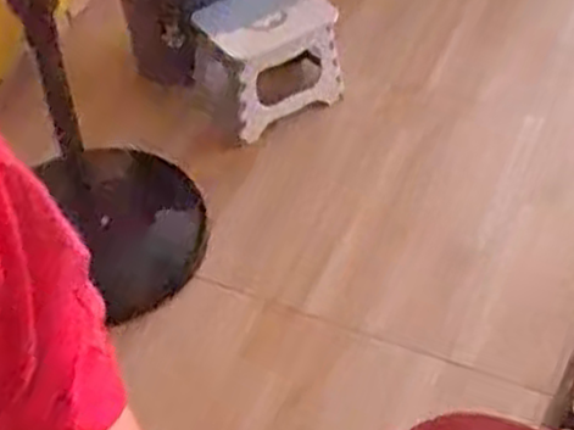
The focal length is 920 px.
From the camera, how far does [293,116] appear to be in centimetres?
165.5

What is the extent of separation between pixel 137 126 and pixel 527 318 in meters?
0.815

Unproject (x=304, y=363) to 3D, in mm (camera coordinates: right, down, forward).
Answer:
(26, 238, 1457)

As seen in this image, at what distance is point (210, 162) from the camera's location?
1.723 m

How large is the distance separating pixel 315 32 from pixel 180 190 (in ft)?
1.157

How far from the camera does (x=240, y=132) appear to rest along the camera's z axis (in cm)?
164.1

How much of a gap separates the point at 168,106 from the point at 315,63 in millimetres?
284

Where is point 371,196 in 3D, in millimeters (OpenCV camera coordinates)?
(147, -30, 1661)

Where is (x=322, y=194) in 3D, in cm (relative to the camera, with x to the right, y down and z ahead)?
(6.0, -3.5, 164.9)

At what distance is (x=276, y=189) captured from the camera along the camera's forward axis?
1.685 m

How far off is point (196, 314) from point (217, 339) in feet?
0.177

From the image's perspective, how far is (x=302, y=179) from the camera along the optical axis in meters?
1.657

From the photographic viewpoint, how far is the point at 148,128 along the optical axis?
1.769m

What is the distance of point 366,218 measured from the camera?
1618mm

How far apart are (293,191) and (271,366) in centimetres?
34.3

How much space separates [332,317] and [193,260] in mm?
262

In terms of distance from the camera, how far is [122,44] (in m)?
1.734

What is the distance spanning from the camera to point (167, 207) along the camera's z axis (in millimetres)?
1585
